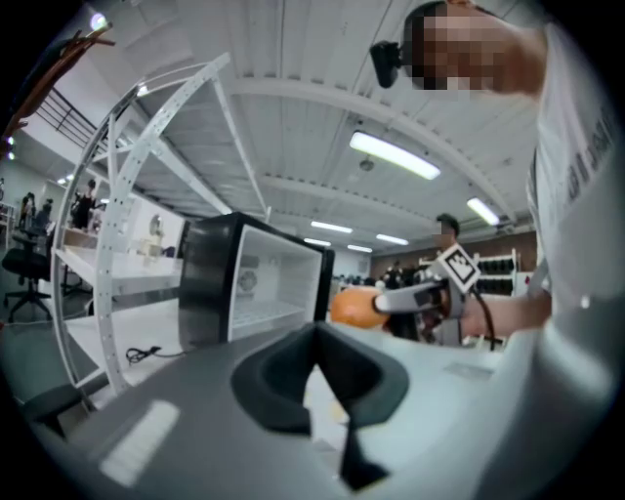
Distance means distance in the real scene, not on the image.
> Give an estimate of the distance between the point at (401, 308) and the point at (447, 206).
About 3.86 m.
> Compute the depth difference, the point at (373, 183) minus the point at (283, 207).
About -1.62 m.
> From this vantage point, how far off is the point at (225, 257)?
About 0.26 m.
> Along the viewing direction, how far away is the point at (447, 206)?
About 2.54 m.
